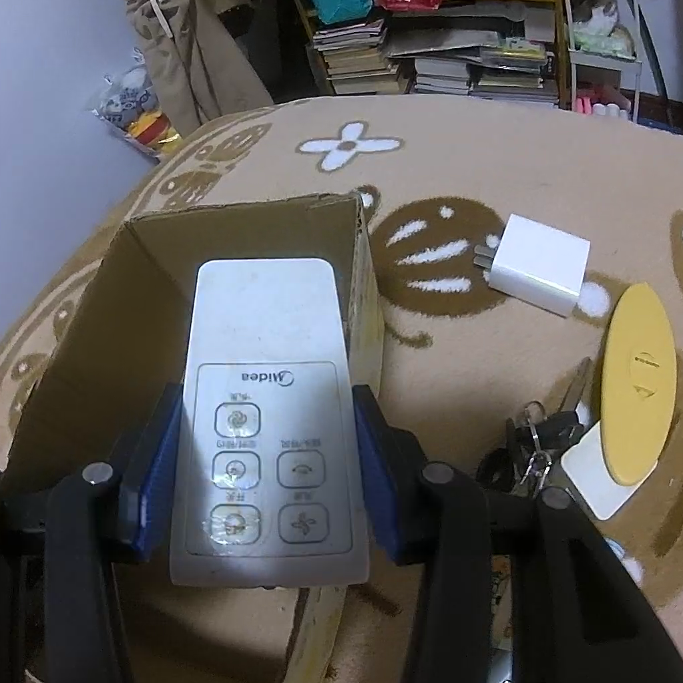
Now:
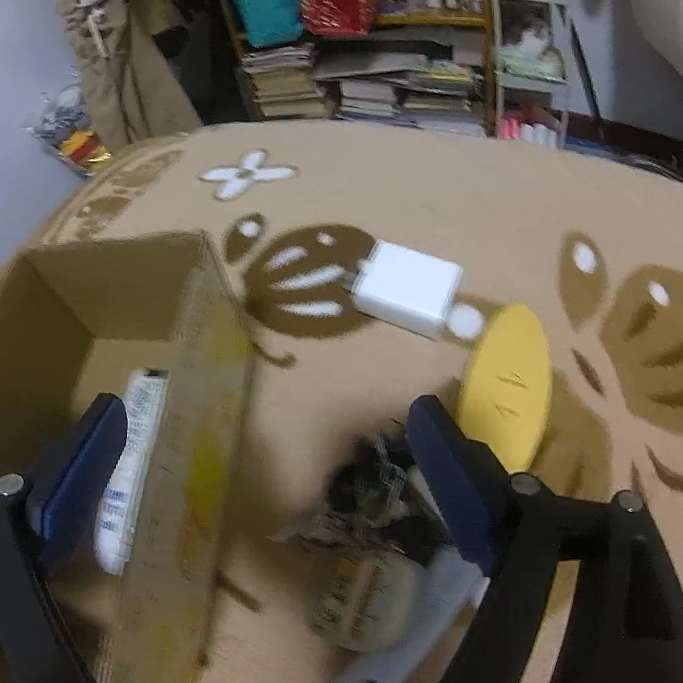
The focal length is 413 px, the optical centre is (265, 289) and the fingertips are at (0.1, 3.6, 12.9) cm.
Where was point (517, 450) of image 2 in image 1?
[654, 431]
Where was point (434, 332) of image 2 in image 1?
[568, 309]
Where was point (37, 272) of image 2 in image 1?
[140, 243]
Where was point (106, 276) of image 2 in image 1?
[224, 246]
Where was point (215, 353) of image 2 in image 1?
[369, 330]
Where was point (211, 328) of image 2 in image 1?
[366, 301]
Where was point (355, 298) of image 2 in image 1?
[488, 274]
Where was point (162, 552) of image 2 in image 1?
[317, 556]
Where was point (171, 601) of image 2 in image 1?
[322, 618]
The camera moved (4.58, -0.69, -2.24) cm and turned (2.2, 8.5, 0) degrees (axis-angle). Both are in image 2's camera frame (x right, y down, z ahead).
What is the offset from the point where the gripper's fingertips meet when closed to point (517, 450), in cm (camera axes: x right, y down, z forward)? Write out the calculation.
Same point in image 1: (654, 431)
Lens distortion: too large to triangulate
Depth by eye ≈ 17.8 cm
Right of the camera ≈ 13.5 cm
Down from the camera ≈ 8.6 cm
From the fingertips = (right, down, depth) − fingertips = (13.5, 8.6, 17.8) − (0.1, 3.6, 12.9) = (13.4, 5.0, 4.9) cm
Between the fingers? no
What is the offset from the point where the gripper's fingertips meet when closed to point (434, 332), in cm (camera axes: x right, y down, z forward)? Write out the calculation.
Same point in image 1: (568, 309)
Lens distortion: too large to triangulate
Depth by eye ≈ 25.1 cm
Right of the camera ≈ 10.9 cm
Down from the camera ≈ 2.8 cm
From the fingertips = (right, down, depth) − fingertips = (10.9, 2.8, 25.1) − (0.1, 3.6, 12.9) = (10.8, -0.8, 12.2) cm
Between the fingers? no
